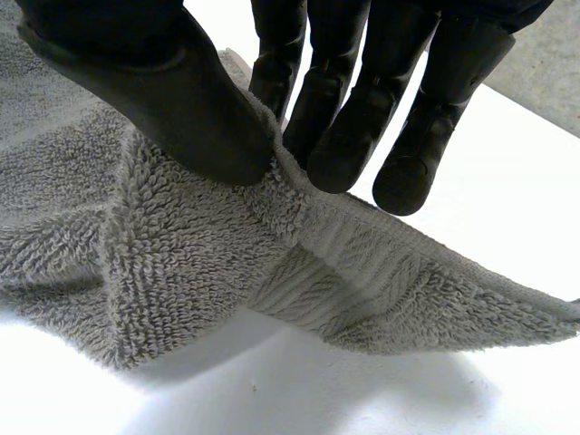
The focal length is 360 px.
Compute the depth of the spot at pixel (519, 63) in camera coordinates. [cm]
58.2

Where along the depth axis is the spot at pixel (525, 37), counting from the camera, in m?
0.568

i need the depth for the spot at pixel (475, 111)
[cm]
51.1

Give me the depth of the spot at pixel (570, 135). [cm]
53.4

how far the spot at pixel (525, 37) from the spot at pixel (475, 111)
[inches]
7.3

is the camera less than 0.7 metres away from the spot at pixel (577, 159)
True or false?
true

